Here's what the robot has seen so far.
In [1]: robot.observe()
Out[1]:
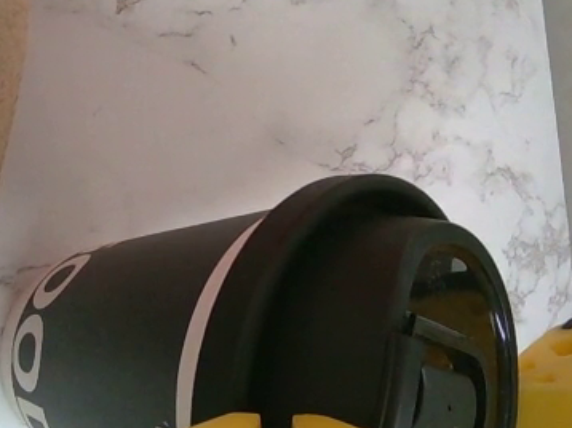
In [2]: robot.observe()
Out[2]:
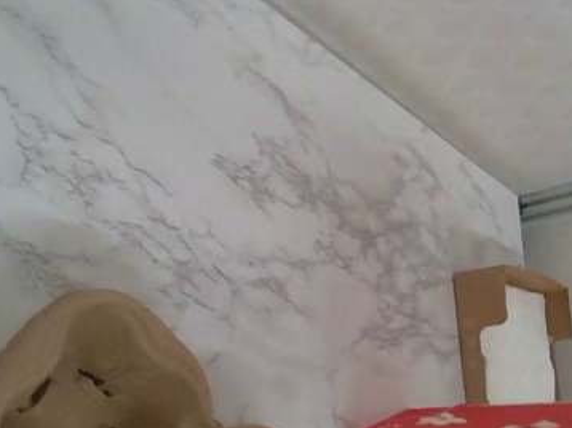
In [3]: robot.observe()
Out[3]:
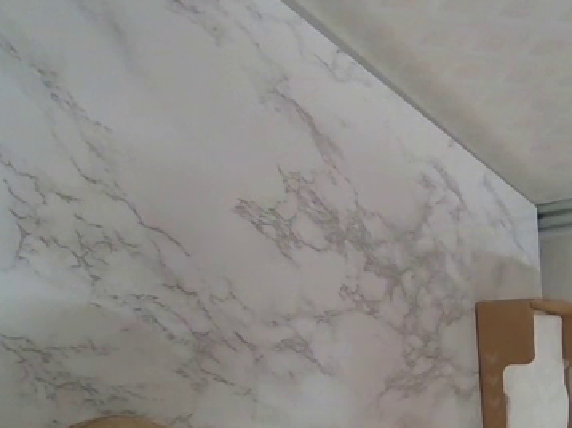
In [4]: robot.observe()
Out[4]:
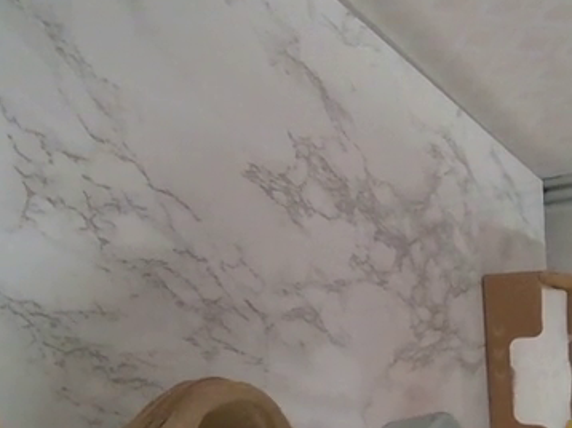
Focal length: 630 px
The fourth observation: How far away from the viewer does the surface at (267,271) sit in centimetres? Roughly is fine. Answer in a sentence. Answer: Seen from the camera, the surface at (267,271) lies at a depth of 38 cm.
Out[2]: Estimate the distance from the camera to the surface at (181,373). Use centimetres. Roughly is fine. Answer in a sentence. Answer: From the lens, the surface at (181,373) is about 31 cm away.
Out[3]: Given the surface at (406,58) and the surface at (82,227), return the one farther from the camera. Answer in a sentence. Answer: As for the surface at (406,58) and the surface at (82,227), the farther away is the surface at (406,58).
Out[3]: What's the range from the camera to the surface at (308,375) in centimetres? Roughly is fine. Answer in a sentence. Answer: The surface at (308,375) lies at roughly 41 cm from the camera.
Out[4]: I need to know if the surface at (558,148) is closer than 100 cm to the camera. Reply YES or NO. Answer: YES
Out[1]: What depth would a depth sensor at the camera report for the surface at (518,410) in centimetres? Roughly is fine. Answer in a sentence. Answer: The estimated depth of the surface at (518,410) from the camera is 14 cm.
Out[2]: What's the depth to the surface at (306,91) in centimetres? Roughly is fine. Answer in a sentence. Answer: The range from the camera to the surface at (306,91) is 56 cm.
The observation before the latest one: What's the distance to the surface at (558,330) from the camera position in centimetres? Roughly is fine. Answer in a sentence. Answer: In camera coordinates, the surface at (558,330) has a depth of 75 cm.
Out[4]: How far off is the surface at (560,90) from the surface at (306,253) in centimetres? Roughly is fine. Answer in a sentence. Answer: The estimated distance from the surface at (560,90) to the surface at (306,253) is 39 cm.
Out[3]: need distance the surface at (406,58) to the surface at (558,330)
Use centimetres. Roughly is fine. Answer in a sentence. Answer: The surface at (406,58) and the surface at (558,330) sit about 40 cm from each other.
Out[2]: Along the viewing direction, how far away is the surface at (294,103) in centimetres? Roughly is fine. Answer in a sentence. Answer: From the lens, the surface at (294,103) is about 54 cm away.
